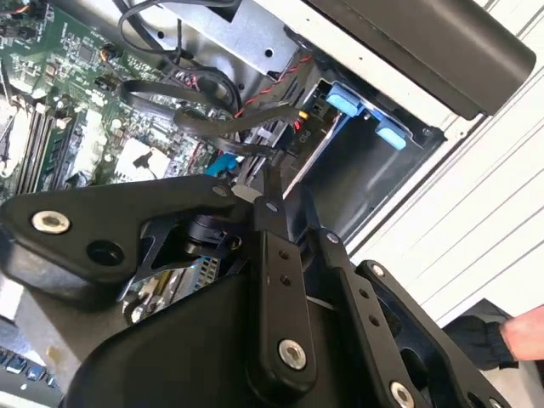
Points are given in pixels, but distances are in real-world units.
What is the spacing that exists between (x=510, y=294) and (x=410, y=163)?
526 millimetres

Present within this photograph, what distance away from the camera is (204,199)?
103 millimetres

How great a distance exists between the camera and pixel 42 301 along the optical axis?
0.064 metres

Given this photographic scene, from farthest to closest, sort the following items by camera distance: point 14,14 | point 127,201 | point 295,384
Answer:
point 14,14, point 127,201, point 295,384

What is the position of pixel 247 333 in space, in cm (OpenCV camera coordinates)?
(-0.5, 2.9, 7.3)

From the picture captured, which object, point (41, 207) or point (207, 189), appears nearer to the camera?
point (41, 207)

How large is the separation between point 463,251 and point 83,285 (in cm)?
41.9

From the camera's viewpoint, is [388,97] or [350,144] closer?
[388,97]

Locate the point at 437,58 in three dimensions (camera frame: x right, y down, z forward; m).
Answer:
(0.072, -0.063, 0.145)

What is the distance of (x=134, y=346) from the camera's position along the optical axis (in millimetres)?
60

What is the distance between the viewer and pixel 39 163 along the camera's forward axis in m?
0.332

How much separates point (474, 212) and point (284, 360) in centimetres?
37.1

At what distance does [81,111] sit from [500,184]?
0.427 meters

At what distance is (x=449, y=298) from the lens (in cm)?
43.0

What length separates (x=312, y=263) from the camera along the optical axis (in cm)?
11.7

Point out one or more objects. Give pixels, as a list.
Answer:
- thin black wire (256,153)

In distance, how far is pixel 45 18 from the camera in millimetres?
287

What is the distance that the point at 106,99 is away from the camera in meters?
0.317
